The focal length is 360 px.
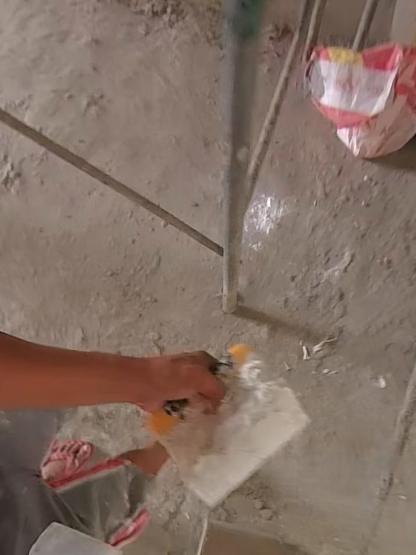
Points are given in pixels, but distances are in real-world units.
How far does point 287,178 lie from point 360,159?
0.289 metres

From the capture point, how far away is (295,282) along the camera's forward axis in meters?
1.268

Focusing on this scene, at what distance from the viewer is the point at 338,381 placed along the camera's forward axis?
110.9cm

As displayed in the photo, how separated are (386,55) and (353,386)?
0.998 metres

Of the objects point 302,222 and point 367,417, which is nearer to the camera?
point 367,417

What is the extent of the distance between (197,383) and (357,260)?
1074 millimetres

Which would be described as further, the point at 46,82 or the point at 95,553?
the point at 46,82

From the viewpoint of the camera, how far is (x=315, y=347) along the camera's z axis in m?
1.160

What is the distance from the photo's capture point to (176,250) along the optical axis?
4.411ft

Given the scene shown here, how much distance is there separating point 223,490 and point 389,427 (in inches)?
34.82

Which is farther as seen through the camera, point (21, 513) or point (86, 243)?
point (86, 243)

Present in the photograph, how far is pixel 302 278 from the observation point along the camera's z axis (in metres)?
1.270

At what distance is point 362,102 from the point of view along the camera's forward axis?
123.0cm

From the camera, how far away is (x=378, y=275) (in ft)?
4.099

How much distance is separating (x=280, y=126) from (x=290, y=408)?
134.5 cm

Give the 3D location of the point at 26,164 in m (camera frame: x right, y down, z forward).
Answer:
(-0.668, -0.391, 1.497)

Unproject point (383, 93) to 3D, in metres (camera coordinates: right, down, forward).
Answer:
(0.555, -0.551, 1.192)

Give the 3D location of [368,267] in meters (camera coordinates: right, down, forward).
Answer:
(0.577, -0.021, 1.259)

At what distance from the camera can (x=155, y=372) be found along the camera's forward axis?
0.362 metres

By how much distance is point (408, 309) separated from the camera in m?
1.187

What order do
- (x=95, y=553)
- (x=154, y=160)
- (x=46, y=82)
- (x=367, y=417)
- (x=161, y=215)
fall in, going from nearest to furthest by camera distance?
(x=95, y=553)
(x=161, y=215)
(x=367, y=417)
(x=154, y=160)
(x=46, y=82)

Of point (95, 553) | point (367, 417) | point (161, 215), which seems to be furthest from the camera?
point (367, 417)

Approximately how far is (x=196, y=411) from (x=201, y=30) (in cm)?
187.3
